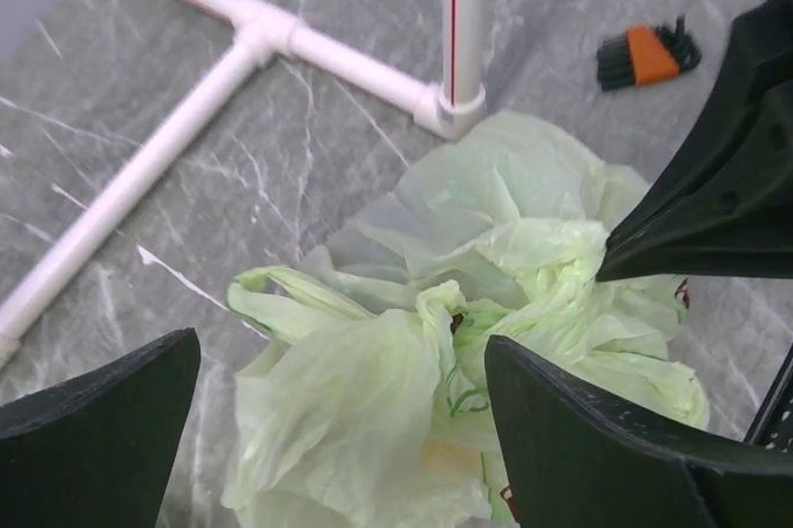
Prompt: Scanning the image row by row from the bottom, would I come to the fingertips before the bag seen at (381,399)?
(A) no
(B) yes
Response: A

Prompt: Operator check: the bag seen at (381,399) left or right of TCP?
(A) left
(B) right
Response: B

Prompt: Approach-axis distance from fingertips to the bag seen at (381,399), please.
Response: 6 mm

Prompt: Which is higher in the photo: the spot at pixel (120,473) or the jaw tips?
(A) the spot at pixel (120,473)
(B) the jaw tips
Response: B

